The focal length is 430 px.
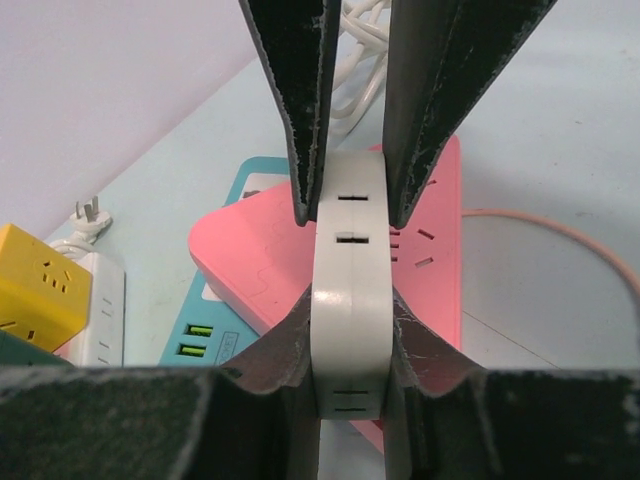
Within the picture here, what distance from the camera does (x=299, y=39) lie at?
0.08 metres

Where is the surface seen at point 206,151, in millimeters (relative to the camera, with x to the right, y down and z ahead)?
(-111, -87, 437)

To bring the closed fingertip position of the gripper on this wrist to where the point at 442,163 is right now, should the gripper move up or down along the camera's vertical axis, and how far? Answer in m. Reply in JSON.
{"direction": "up", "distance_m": 0.055}

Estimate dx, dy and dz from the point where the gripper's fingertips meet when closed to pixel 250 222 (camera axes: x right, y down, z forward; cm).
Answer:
(-4.3, -2.7, 4.3)

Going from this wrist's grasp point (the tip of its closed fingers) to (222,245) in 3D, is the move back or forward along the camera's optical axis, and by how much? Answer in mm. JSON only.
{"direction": "forward", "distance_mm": 37}

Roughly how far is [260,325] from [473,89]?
0.12m

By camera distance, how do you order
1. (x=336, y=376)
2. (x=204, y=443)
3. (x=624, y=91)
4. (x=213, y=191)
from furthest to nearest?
(x=213, y=191), (x=624, y=91), (x=336, y=376), (x=204, y=443)

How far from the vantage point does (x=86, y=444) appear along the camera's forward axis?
3.2cm

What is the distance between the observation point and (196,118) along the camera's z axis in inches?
20.11

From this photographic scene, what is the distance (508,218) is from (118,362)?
0.819 ft

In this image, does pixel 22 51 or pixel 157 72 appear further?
pixel 157 72

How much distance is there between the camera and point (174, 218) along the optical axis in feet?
1.25

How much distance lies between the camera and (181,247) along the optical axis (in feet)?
1.13

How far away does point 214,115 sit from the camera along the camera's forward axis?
48.7 centimetres

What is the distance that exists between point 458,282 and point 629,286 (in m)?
0.07

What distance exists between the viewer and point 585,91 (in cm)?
22.3

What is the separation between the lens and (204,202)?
0.37m

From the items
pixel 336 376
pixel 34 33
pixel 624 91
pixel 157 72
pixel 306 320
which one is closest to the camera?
pixel 336 376

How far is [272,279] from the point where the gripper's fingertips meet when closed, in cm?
3.9

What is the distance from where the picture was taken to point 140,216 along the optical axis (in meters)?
0.42

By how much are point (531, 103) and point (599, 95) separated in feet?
0.12

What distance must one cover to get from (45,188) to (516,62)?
1.623ft

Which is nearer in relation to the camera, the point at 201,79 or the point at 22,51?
the point at 22,51

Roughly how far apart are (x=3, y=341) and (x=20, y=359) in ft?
0.04

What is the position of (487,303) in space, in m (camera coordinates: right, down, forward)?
(0.072, 0.027, 0.179)

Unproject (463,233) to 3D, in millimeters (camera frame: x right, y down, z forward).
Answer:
(72, -3, 209)

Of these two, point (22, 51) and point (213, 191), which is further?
point (22, 51)
